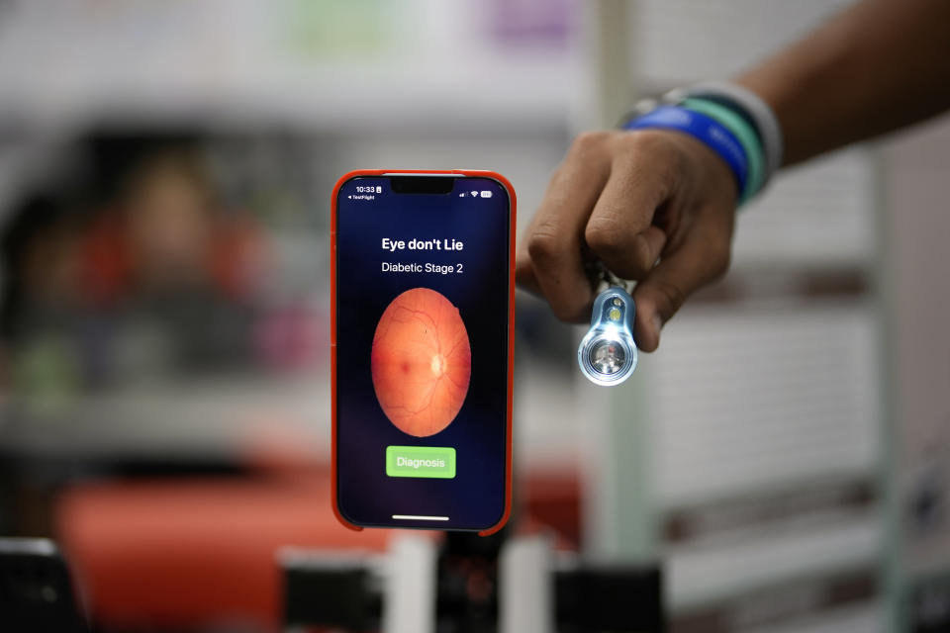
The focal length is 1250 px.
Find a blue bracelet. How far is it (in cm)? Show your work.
Pixel: (701, 134)
Edges: (652, 111), (748, 161)
Span in the image = √((748 − 652)² + (161 − 111)²) = 108 px
Actual span ≈ 5.5 cm
Depth = focal length × actual span / span in the image = 1250 × 5.5 / 108 = 63.7 cm
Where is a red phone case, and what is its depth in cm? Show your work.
Pixel: (511, 323)
Edges: (413, 169), (481, 534)
Span in the image = √((481 − 413)² + (534 − 169)²) = 371 px
Actual span ≈ 15.9 cm
Depth = focal length × actual span / span in the image = 1250 × 15.9 / 371 = 53.6 cm
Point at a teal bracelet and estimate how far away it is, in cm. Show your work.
Pixel: (740, 135)
Edges: (699, 97), (761, 187)
Span in the image = √((761 − 699)² + (187 − 97)²) = 109 px
Actual span ≈ 5.8 cm
Depth = focal length × actual span / span in the image = 1250 × 5.8 / 109 = 66.5 cm
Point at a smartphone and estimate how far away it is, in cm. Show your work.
Pixel: (423, 348)
Edges: (423, 173), (423, 526)
Span in the image = 526 − 173 = 353 px
Actual span ≈ 15.1 cm
Depth = focal length × actual span / span in the image = 1250 × 15.1 / 353 = 53.5 cm
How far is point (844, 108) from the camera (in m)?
0.717
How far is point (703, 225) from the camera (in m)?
0.617
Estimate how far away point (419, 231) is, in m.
0.542
